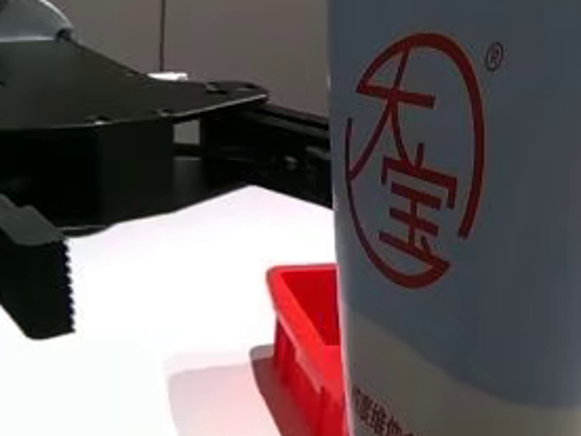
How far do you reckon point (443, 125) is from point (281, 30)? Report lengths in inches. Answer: Close to 53.1 inches.
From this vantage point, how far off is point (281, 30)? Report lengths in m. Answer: Around 1.418 metres.
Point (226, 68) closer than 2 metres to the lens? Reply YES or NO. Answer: YES
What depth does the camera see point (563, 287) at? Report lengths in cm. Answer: Looks like 9.8 centimetres.
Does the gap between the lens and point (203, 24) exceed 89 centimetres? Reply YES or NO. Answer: YES
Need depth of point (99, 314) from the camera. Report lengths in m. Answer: Depth: 0.653 metres.
